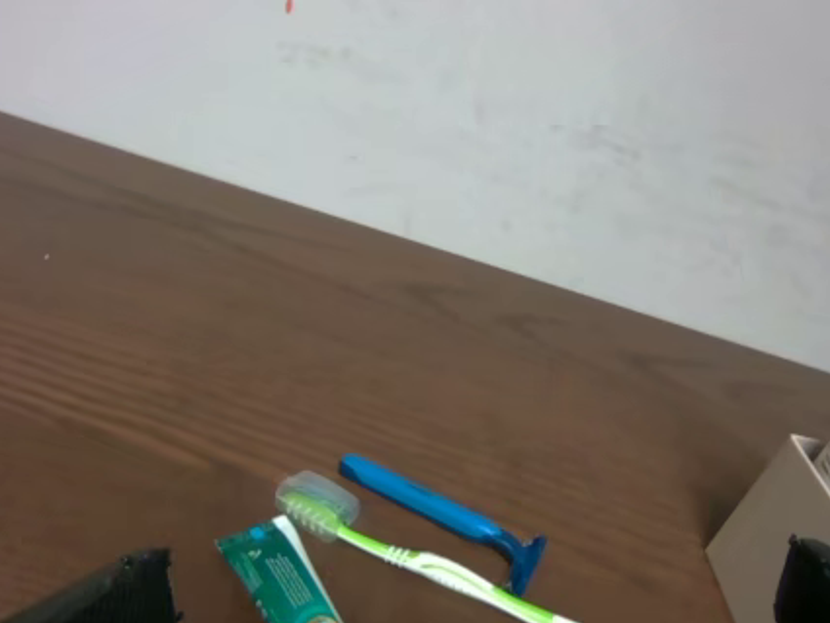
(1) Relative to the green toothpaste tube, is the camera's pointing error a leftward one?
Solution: No.
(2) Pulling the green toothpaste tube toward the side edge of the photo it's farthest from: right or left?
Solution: Right.
